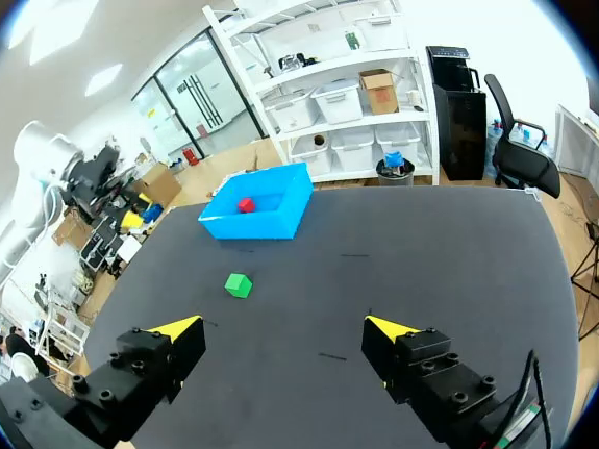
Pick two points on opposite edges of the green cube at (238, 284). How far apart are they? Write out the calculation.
Physical size ≈ 4.4 cm
Edge pixels: (227, 279), (250, 291)
Size in pixels = √((250 − 227)² + (291 − 279)²) = 26 px
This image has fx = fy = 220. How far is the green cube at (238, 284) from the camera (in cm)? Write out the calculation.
Depth = focal length × physical size ÷ size in pixels = 220 × 4.4 ÷ 26 = 37.2 cm
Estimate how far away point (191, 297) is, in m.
0.415
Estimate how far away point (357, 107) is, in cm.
109.2
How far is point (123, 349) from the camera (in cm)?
5.2
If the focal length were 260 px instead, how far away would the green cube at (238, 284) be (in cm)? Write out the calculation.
Depth = focal length × physical size ÷ size in pixels = 260 × 4.4 ÷ 26 = 44.0 cm
